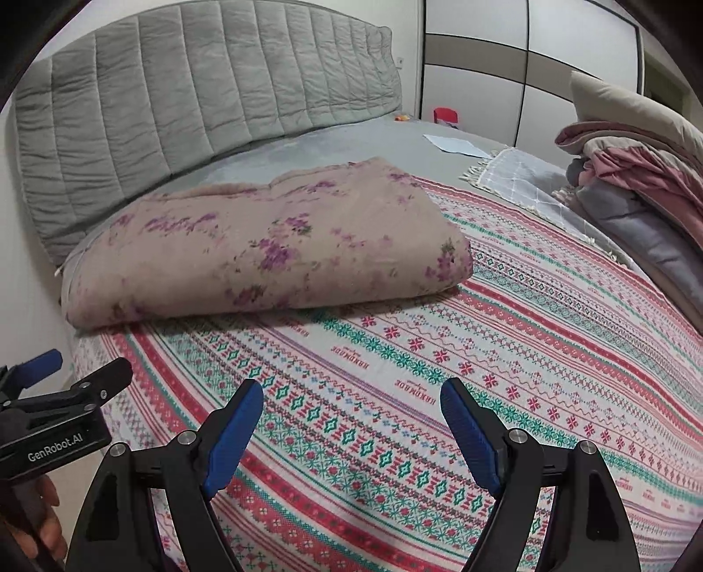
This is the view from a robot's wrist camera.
Give the depth of point (277,170) relative to the camera.
A: 123 mm
B: 263 mm
C: 57 mm
D: 563 mm
D: 563 mm
How far is point (221,413) from where the picture was taken?
A: 62 mm
B: 91 mm
B: 91 mm
What's the z-distance of point (269,487) from the camera?
A: 89 mm
B: 179 mm
C: 44 mm
B: 179 mm
Say how far point (228,386) is from point (298,520).
A: 78 mm
B: 143 mm
B: 143 mm
